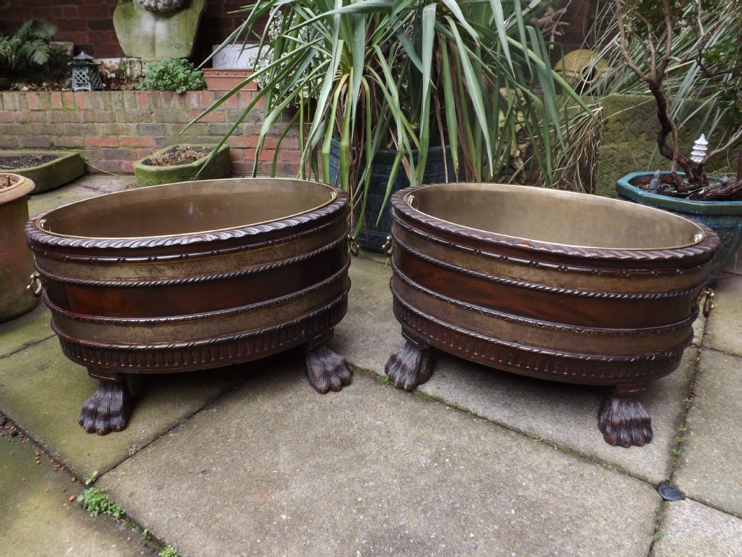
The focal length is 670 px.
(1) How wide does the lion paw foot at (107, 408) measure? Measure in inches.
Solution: Approximately 5 inches
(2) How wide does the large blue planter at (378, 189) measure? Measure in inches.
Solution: Approximately 16 inches
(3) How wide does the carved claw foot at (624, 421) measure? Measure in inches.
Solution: Approximately 4 inches
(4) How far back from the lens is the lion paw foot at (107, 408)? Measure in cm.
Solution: Approximately 135 centimetres
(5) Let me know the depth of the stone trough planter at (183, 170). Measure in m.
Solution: Approximately 2.81 metres
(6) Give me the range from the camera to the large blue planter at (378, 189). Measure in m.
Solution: Approximately 2.15 metres
